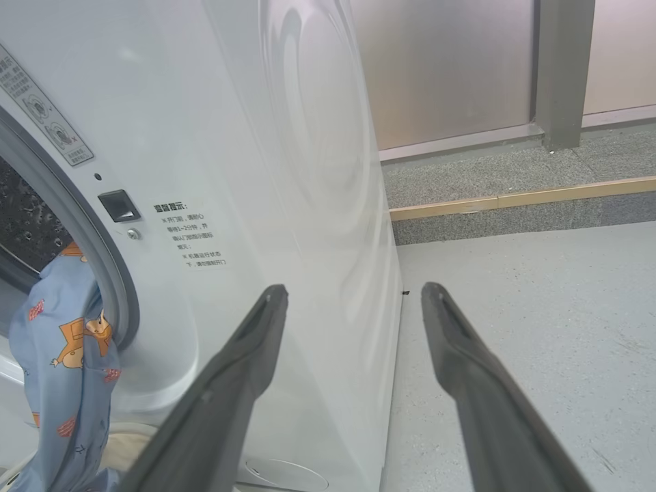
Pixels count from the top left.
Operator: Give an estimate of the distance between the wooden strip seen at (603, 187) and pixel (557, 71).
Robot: 34.0cm
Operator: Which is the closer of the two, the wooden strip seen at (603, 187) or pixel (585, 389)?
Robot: Pixel (585, 389)
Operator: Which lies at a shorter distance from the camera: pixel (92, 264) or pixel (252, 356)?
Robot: Pixel (252, 356)
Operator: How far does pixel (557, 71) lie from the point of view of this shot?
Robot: 82.8cm
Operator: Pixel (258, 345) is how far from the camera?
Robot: 8.3cm
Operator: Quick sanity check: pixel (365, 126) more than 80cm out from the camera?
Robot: Nope
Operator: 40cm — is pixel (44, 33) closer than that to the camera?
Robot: Yep
